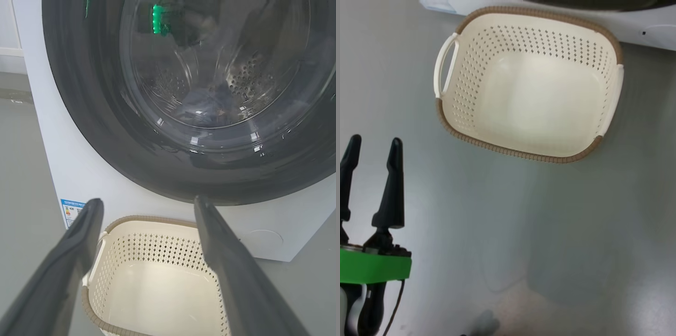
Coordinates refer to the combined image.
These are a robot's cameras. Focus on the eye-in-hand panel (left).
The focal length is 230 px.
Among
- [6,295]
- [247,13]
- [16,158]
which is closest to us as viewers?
[247,13]

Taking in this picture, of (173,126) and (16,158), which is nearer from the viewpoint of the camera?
(173,126)

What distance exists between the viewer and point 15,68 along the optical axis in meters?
1.036

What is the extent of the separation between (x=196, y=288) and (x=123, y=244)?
0.615 ft

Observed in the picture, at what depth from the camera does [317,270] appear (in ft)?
1.855

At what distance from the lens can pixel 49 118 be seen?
0.380 m

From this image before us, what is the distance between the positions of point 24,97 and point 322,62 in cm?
110.0

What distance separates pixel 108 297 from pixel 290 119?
0.468m

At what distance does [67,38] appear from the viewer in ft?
0.884

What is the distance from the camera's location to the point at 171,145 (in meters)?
0.375

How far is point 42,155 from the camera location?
775mm

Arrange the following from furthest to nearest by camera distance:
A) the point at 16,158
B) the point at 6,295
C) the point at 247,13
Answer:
the point at 16,158, the point at 6,295, the point at 247,13

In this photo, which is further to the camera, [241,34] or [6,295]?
[6,295]

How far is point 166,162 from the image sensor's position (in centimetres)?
37.3

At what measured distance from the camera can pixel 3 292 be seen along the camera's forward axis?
1.468 ft

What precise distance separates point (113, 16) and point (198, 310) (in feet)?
1.771

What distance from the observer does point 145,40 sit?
12.63 inches

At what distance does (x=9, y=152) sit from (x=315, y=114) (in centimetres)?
88.2

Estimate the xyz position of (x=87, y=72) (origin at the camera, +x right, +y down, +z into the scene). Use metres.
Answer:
(-0.112, -0.133, 0.309)

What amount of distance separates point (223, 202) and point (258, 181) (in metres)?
0.068

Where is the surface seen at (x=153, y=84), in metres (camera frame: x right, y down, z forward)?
(-0.023, -0.131, 0.356)

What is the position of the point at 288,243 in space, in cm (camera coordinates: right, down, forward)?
(26.4, 16.4, 51.3)
